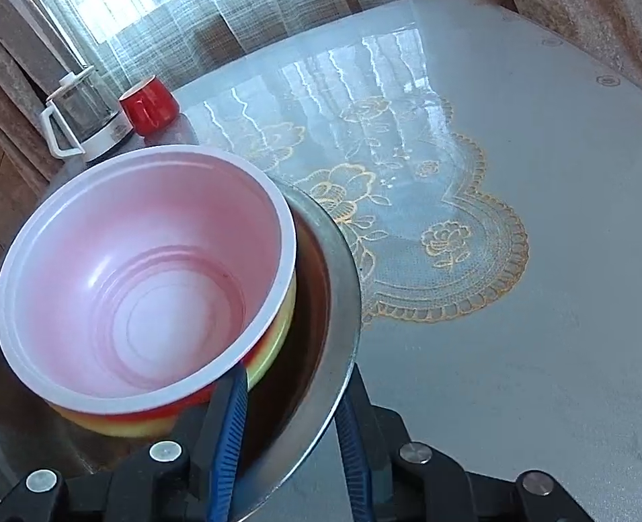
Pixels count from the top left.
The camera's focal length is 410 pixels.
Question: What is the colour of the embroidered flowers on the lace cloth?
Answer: Gold

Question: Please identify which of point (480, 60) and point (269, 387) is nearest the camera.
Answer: Point (269, 387)

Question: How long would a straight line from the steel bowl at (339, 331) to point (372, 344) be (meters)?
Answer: About 0.111 metres

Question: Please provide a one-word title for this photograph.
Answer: Tabletop

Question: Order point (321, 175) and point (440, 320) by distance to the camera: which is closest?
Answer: Point (440, 320)

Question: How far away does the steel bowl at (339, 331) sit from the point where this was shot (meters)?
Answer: About 0.120 metres

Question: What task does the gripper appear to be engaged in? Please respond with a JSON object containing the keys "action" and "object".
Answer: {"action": "handling or stacking", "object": "bowls"}

